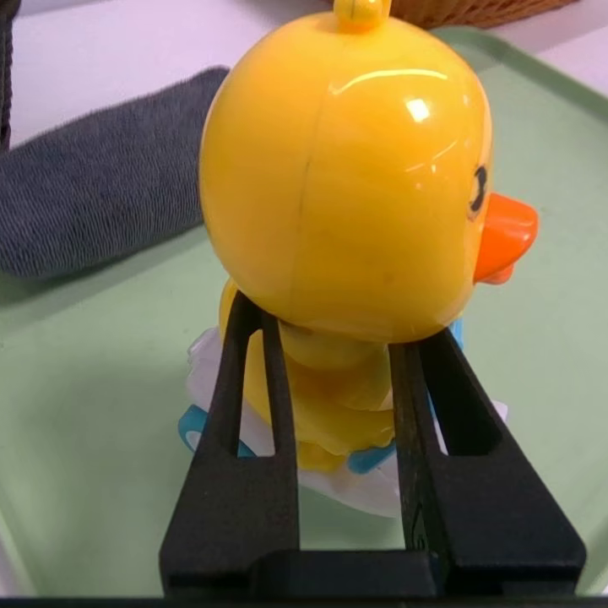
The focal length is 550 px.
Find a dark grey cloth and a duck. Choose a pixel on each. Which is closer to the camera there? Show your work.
Dark grey cloth: pixel (83, 197), depth ≈ 19.3 cm
Duck: pixel (365, 226), depth ≈ 9.5 cm
Compare the depths: 9.5 < 19.3
Closer: duck
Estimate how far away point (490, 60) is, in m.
0.369
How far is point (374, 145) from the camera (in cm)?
9.1
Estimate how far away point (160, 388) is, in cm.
19.2
